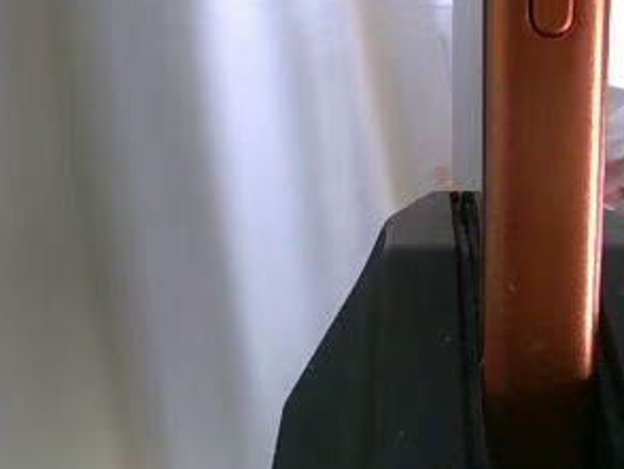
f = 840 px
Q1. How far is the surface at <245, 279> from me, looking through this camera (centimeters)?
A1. 20.0 centimeters from the camera.

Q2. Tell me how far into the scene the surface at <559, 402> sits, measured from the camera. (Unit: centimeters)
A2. 6.6 centimeters.

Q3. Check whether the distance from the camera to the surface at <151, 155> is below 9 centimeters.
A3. No

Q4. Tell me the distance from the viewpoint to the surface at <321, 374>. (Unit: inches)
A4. The depth is 2.8 inches.

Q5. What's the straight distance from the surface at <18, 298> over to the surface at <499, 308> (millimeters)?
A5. Roughly 96 millimeters in a straight line.

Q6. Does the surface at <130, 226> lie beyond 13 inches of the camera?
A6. No

